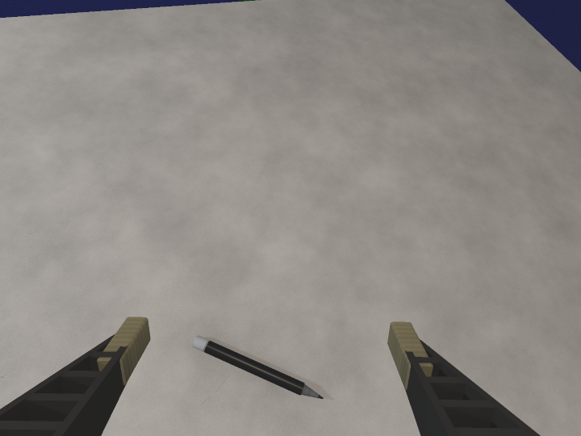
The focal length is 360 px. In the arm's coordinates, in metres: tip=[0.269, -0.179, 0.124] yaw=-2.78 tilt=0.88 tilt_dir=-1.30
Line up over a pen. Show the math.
Pen: pixel (253, 367)
Where the gripper would land if lowered vertically: (252, 377)
Error right in the picture: about 0.000 m
Error up in the picture: about 0.005 m
Picture right, in the arm's axes = (cos(yaw), sin(yaw)) = (cos(-2.78), sin(-2.78)) = (-0.935, -0.354)
Picture up, in the arm's axes = (-sin(yaw), cos(yaw)) = (0.354, -0.935)
Move = error right * picture right + error up * picture up = 0.000 * (-0.935, -0.354) + 0.005 * (0.354, -0.935) = (0.002, -0.005) m
Target = tip + move = (0.269, -0.179) + (0.002, -0.005) = (0.271, -0.184) m
Distance to move = sqrt(0.002^2 + (-0.005)^2) = 0.005 m
Already lined up (within 0.02 m)? 0.005 < 0.02, so yes
